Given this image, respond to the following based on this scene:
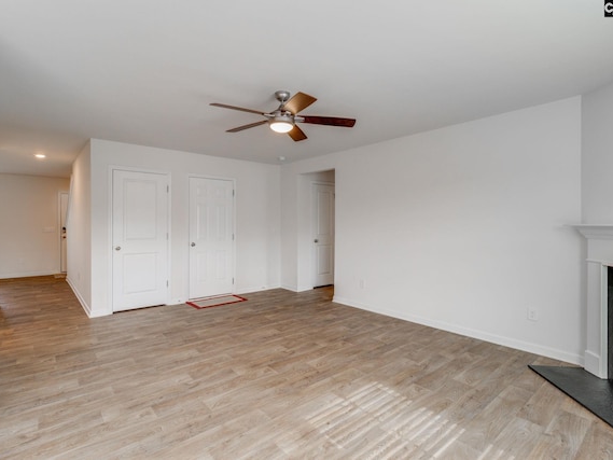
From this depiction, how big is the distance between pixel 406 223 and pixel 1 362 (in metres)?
4.47

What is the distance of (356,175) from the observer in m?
4.82

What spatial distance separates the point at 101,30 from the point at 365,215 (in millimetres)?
3658

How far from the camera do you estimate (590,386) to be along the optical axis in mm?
2538

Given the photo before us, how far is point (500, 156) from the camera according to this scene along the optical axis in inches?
133

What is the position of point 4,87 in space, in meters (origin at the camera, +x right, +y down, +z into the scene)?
(-2.55, -1.20, 2.57)

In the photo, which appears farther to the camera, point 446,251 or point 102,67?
point 446,251

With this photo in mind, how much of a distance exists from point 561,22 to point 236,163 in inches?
180

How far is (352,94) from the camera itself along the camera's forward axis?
2.83 m

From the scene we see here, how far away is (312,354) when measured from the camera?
306 cm

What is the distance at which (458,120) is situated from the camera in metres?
3.55

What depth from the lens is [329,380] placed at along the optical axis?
257 cm

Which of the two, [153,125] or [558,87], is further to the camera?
[153,125]

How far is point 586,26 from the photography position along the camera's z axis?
6.43 ft

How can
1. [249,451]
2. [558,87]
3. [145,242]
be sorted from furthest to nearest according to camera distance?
[145,242]
[558,87]
[249,451]

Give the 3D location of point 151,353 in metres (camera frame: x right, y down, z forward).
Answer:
(-1.50, 1.20, 3.01)

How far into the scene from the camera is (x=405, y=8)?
1740mm

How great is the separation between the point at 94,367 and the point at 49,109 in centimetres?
255

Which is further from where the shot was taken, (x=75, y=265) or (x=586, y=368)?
(x=75, y=265)

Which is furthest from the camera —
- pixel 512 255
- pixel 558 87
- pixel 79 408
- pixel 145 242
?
pixel 145 242

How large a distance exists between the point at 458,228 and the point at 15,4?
408 centimetres

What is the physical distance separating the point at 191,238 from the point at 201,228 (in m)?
0.25

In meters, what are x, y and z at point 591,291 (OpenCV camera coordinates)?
(2.41, 0.52, 2.81)
